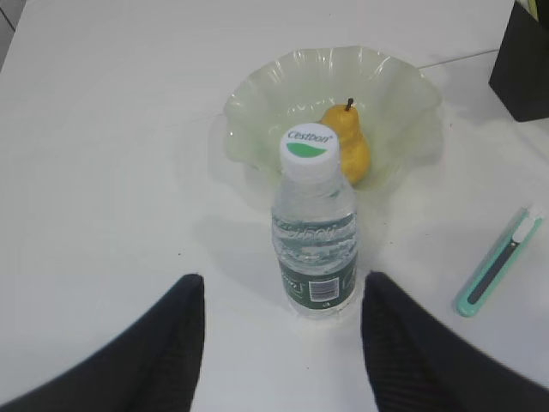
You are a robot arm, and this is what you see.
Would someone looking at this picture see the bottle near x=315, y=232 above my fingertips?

Yes.

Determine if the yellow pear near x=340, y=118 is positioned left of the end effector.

No.

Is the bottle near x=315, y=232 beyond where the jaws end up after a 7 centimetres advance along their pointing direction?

Yes.

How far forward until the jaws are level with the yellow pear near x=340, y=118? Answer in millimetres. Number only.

266

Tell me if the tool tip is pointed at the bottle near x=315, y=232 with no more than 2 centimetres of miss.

No.

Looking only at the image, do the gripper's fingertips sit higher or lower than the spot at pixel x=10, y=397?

Higher.

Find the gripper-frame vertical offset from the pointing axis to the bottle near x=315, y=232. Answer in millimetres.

40 down

